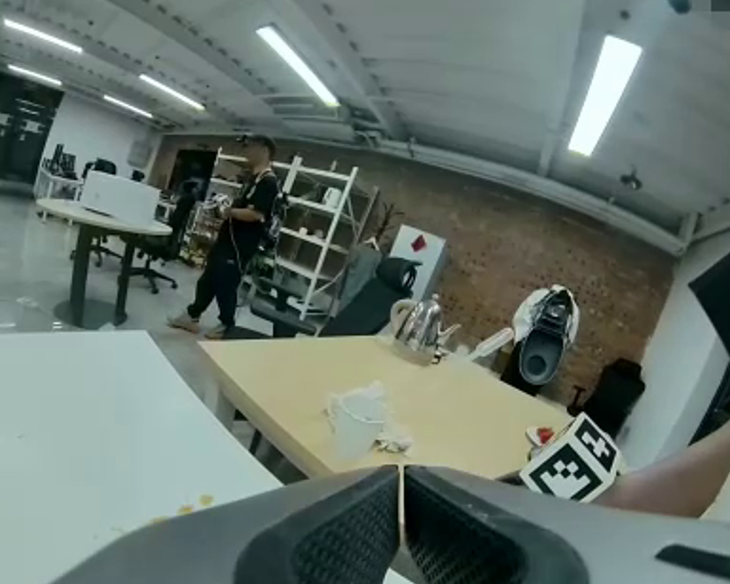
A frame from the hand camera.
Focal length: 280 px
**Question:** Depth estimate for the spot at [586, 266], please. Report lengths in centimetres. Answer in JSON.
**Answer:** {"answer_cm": 275.5}

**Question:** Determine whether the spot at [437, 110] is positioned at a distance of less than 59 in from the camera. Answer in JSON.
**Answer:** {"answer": false}

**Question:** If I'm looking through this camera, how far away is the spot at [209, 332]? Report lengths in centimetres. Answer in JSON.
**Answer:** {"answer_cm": 224.0}

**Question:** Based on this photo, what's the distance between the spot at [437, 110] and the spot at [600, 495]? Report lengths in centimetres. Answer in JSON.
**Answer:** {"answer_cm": 367.1}

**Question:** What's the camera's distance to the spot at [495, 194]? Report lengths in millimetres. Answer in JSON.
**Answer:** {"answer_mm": 3309}

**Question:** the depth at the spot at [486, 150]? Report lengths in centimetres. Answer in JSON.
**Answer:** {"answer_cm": 335.6}

